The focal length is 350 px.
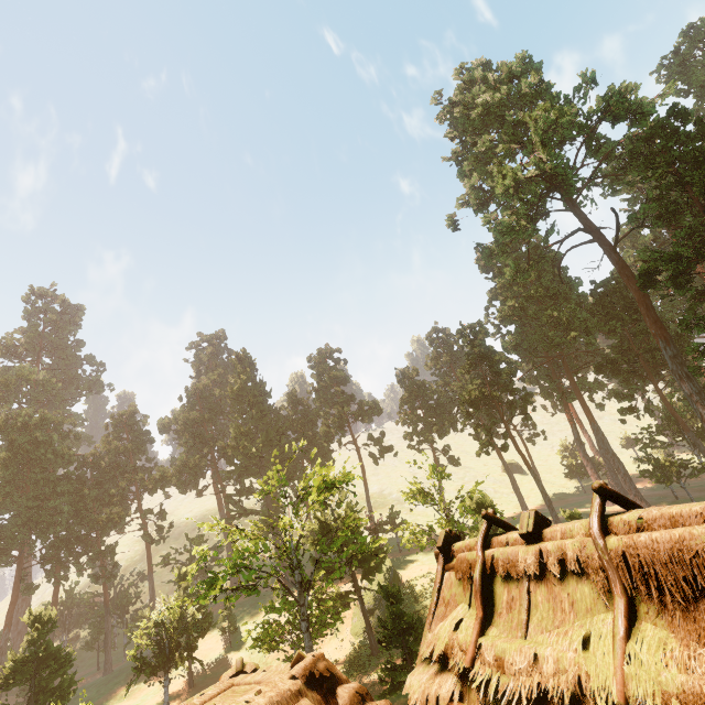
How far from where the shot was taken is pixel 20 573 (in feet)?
121

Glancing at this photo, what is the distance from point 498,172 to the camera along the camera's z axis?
33.6m

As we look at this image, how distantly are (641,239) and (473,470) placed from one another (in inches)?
2070

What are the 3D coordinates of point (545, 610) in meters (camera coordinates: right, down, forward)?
(2.34, 3.12, 4.26)

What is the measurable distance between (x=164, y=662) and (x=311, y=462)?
27131 mm

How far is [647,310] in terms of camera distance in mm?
30672

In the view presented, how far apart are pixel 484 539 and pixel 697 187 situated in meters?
33.2

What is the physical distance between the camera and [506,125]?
36.4m

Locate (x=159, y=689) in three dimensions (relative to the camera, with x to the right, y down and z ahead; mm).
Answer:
(-16479, 28685, 30047)

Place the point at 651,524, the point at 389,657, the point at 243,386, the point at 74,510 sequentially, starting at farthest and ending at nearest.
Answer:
1. the point at 243,386
2. the point at 74,510
3. the point at 389,657
4. the point at 651,524

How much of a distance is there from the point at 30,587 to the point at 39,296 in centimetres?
5020

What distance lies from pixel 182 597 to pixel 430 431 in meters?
34.3

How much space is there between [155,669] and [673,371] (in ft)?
143

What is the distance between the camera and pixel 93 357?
66500mm

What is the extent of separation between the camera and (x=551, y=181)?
33.7m

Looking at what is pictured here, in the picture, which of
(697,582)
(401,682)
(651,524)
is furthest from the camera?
(401,682)

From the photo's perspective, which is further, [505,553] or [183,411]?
[183,411]

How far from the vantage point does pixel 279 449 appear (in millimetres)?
50719

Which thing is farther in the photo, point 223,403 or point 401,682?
point 223,403

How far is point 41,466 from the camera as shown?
4069 cm

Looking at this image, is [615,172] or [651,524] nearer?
[651,524]

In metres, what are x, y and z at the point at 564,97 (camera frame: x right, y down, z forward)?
(19.12, -22.99, 31.78)

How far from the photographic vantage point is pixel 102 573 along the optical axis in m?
37.7
